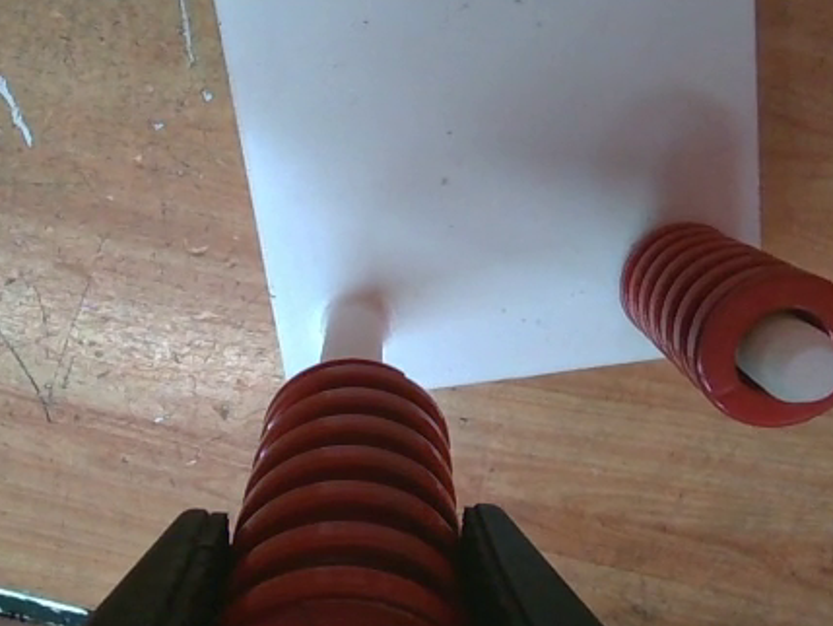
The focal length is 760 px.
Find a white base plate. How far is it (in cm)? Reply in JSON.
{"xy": [490, 22], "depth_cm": 17.0}
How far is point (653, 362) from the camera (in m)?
0.205
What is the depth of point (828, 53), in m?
0.183
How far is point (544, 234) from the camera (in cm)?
18.2
